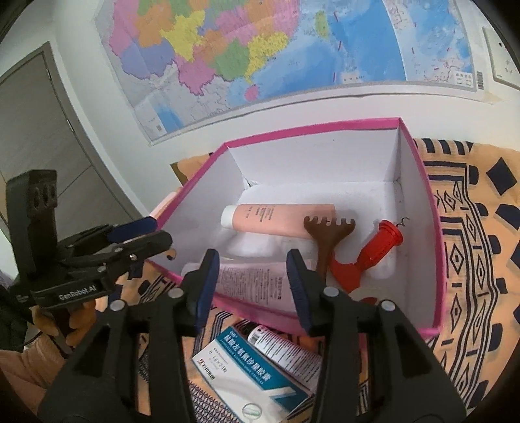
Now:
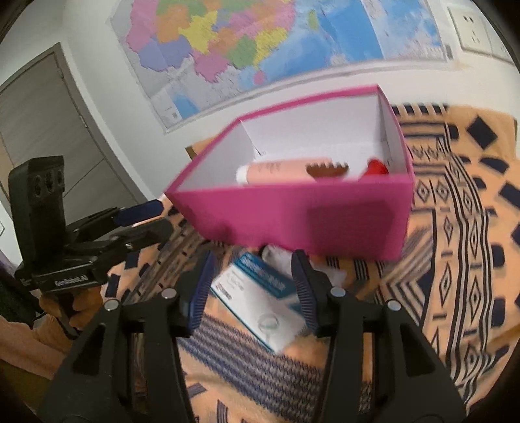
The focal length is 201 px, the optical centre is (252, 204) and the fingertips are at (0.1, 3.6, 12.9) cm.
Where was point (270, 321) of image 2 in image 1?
[254, 409]
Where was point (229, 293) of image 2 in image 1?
[212, 373]
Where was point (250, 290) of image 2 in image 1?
[234, 374]
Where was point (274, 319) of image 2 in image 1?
[257, 407]
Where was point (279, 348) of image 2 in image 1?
out of view
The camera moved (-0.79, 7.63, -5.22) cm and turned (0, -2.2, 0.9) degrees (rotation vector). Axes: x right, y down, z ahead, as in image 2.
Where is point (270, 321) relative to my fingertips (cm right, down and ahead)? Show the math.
Same point in image 1: (254, 409)
Lens distortion: too large to triangulate
Depth by eye ~ 15.7 cm
Right of the camera ~ 1.7 cm
Down from the camera ~ 10.5 cm
Offset = (right, down, depth) - fingertips = (1.7, 10.5, 15.7) - (0.1, 3.6, 12.9) = (1.6, 6.9, 2.8) cm
Between the fingers? no
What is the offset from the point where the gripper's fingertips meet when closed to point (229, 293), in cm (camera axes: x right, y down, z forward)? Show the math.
Same point in image 1: (212, 373)
Lens distortion: too large to triangulate
Depth by eye ~ 20.0 cm
Right of the camera ~ -2.4 cm
Down from the camera ~ 9.6 cm
Offset = (right, down, depth) - fingertips = (-2.4, 9.6, 20.0) - (0.1, 3.6, 12.9) = (-2.5, 6.0, 7.1) cm
Between the fingers? no
